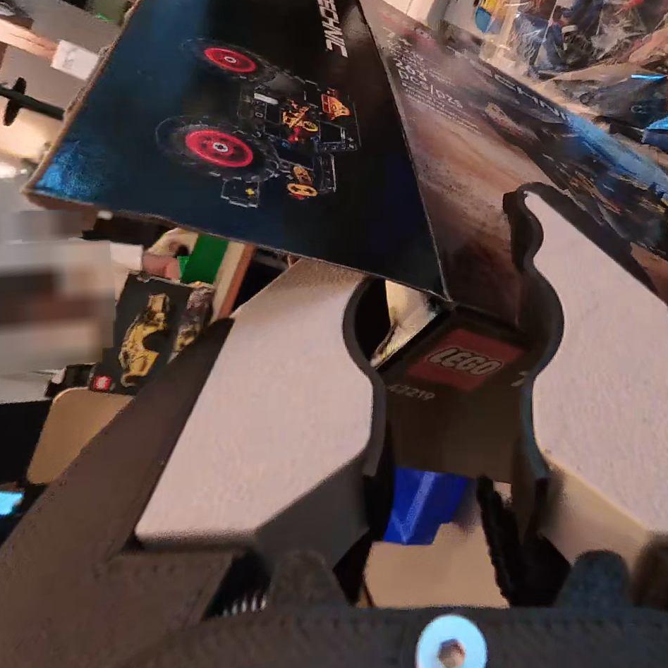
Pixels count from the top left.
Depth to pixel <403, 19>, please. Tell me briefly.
I'd say 20.1 centimetres.
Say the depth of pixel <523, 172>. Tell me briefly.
16.8 centimetres.
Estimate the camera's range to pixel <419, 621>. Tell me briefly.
Depth: 5.4 centimetres.
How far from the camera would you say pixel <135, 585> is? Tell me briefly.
It's about 6.8 centimetres away.
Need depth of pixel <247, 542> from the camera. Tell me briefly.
Roughly 6.9 centimetres from the viewpoint.
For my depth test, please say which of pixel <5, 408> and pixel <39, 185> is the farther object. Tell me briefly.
Pixel <5, 408> sits farther back.
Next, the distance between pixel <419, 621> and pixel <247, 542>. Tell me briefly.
Approximately 2.2 centimetres.
